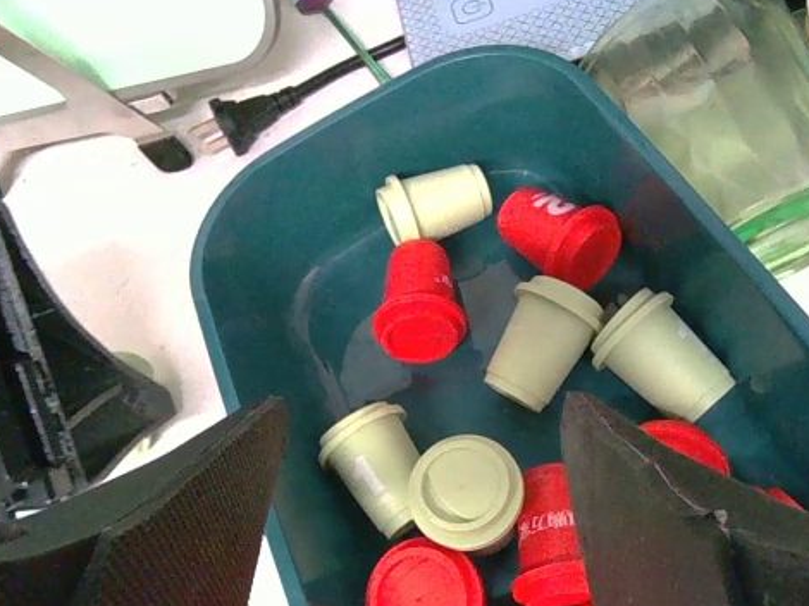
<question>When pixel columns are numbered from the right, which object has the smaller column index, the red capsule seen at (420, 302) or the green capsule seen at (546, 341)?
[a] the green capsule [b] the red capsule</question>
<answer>[a]</answer>
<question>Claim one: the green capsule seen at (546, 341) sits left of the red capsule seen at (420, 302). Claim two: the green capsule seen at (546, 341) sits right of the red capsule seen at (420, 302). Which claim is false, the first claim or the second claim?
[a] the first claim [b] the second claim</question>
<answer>[a]</answer>
